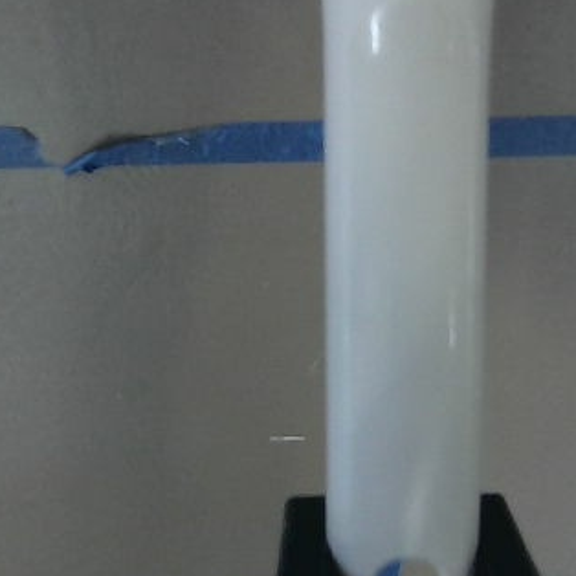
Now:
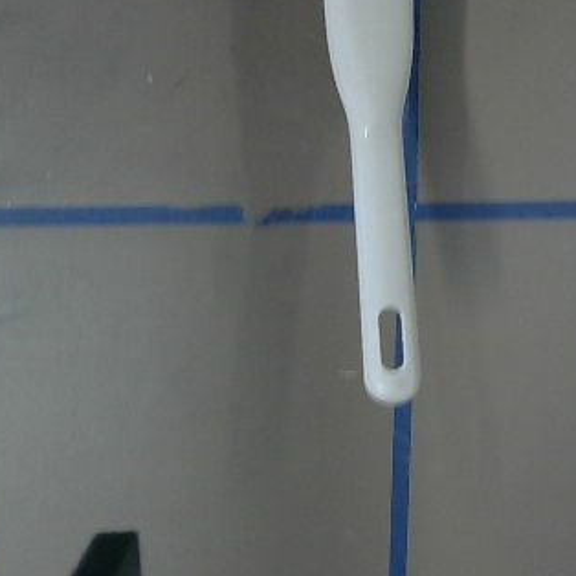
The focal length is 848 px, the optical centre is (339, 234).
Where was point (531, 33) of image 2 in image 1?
out of view
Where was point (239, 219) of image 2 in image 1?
[28, 158]
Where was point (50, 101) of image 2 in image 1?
out of view
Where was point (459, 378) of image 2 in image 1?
[506, 436]
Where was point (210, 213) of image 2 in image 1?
out of view
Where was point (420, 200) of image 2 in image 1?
hidden
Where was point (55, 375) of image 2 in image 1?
out of view
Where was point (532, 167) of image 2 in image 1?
out of view
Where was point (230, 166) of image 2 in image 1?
out of view
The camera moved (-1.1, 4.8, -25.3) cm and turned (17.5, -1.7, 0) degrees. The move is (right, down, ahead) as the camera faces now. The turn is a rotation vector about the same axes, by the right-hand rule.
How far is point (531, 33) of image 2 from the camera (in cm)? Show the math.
In image 1: out of view, so can't triangulate
Estimated depth ≈ 42.2 cm
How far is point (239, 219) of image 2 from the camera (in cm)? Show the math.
In image 1: (28, 158)
Lens distortion: small
Without the rotation = (28, 158) rotated by (-17.5, 1.7, 0) degrees = (51, 420)
Shift in y = 420 - 219 = 201 px
Pixels from centre = 420 - 234 = 186 px
Depth = (focal length × move down - pixels from centre × move ahead) / shift = (848 × 4.8 - 186 × (-25.3)) / 201 = (4070.4 - (-4705.8)) / 201 = 8776.2 / 201 = 43.7 cm
